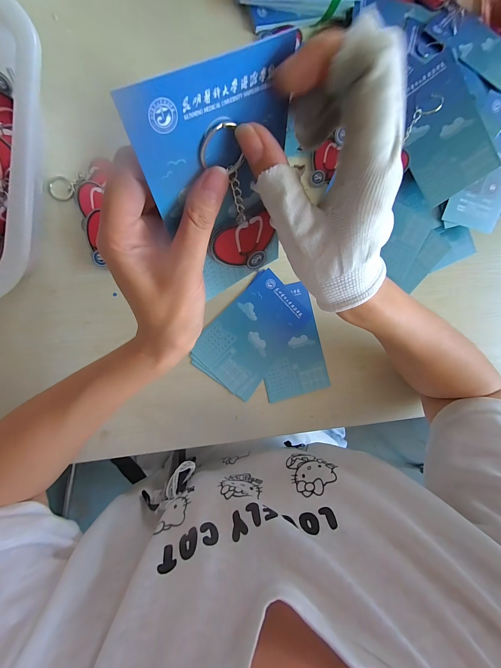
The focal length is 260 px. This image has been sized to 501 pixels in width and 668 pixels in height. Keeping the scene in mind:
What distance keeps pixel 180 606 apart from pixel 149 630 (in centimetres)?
2.1

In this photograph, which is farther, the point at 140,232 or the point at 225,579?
the point at 225,579

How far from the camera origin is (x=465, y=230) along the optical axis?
1.131ft

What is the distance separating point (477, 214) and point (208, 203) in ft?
1.226

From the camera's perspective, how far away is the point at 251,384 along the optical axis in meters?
0.305

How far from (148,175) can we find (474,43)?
1.549 ft

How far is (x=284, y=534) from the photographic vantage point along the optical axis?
0.200 meters

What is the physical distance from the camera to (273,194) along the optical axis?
127 millimetres

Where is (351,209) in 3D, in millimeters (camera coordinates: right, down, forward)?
(50, -61, 126)

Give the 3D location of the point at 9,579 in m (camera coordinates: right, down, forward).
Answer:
(-0.161, 0.164, 0.171)

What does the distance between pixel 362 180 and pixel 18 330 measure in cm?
34.5

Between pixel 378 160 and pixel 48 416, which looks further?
pixel 48 416

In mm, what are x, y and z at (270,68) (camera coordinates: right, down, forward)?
(9, -113, 109)

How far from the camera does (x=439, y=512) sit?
0.194 meters

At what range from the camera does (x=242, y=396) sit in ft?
0.994

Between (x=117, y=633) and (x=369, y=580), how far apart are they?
6.50 inches

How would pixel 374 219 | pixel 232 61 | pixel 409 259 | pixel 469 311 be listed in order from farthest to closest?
pixel 469 311
pixel 409 259
pixel 374 219
pixel 232 61

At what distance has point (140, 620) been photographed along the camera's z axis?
0.552 feet

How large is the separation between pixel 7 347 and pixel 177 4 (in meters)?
0.439

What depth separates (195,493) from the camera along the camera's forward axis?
263 mm

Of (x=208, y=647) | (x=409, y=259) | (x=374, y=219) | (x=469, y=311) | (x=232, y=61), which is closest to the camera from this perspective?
(x=232, y=61)

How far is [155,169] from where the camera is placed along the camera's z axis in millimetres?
117

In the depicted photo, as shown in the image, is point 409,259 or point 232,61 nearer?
point 232,61
